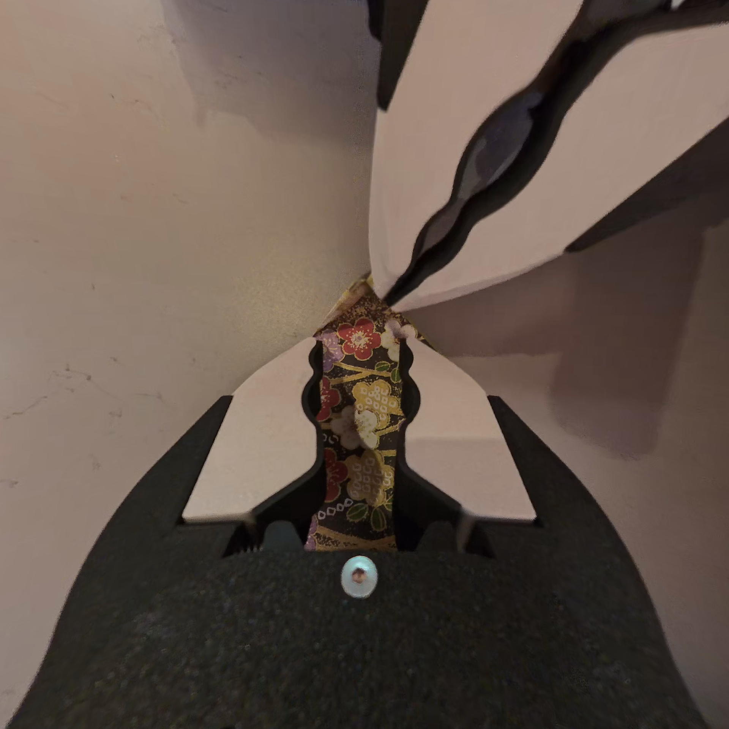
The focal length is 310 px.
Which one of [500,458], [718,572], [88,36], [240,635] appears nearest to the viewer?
[240,635]

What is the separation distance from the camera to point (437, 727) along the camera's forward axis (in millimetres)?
36

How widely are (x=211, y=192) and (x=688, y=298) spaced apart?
24.2cm

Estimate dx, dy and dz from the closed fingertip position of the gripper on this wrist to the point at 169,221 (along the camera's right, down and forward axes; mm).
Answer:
(-97, -62, 10)

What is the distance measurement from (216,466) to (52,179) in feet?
0.625

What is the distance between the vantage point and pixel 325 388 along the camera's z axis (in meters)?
0.144

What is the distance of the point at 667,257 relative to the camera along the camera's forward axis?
15.1 cm

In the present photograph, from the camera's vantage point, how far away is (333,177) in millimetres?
156

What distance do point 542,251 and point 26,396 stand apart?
22.2cm

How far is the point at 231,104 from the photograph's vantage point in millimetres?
160

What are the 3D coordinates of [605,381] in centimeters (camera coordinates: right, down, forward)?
(11.5, 0.8, 14.6)

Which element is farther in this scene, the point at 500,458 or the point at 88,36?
the point at 88,36

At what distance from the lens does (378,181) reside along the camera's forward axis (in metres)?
0.085

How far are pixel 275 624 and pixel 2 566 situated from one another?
0.183m

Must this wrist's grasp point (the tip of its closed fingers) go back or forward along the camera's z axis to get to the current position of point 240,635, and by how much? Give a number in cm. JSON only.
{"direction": "back", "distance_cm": 10.0}

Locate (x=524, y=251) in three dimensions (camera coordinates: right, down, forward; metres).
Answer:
(0.044, -0.031, 0.084)

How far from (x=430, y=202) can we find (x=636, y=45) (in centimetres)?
4.4

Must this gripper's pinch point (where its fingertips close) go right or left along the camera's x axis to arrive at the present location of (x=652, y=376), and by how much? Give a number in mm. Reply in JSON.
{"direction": "right", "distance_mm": 138}

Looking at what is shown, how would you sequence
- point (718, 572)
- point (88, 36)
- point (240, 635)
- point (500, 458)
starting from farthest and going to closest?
point (88, 36) → point (718, 572) → point (500, 458) → point (240, 635)

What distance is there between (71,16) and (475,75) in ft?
0.794

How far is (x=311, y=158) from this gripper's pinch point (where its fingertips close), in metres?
0.100

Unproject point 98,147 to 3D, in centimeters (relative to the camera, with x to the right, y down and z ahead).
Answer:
(-13.7, -11.1, 15.7)

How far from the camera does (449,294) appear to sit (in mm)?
103

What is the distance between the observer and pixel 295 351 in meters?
0.115

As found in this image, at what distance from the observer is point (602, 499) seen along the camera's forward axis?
14.0 centimetres

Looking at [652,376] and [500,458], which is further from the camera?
[652,376]

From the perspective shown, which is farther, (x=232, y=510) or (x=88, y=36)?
(x=88, y=36)
